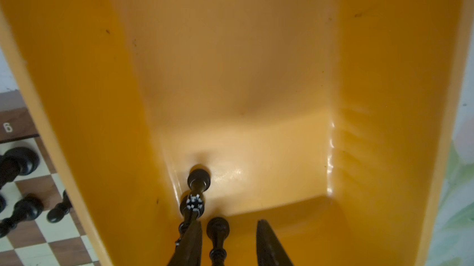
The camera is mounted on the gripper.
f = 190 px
I need to move sideways to line up with the brown-and-cream checked wooden board at (47,251), and the move is 14 centimeters left.
The TCP, moving up or down in the tool frame to center on the yellow tray at (270,64), needs to go 6 centimeters up.
The yellow tray at (270,64) lies ahead of the gripper tips, along the gripper axis, by 7 centimeters.
The side-to-side move that centers the gripper on the yellow tray at (270,64) is 3 centimeters right.
Looking down the gripper's axis, the fingertips are behind the black chessman at (28,207) by 3 centimeters.
The left-right offset of the black chessman at (28,207) with respect to the end effector is 14 centimeters left.
Aiming the end effector at the brown-and-cream checked wooden board at (47,251) requires, in the camera image, a move down.
